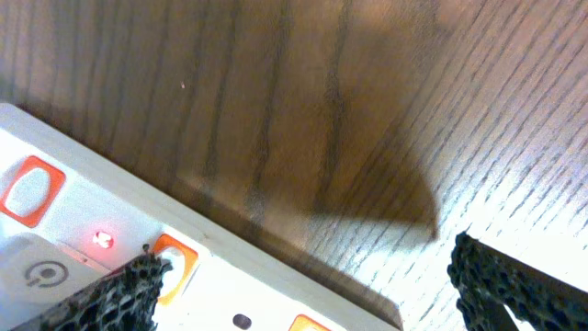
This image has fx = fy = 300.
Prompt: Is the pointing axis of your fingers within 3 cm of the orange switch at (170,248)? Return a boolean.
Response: false

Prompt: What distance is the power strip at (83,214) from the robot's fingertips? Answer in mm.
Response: 73 mm

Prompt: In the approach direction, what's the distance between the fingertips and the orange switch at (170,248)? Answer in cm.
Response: 0.7 cm

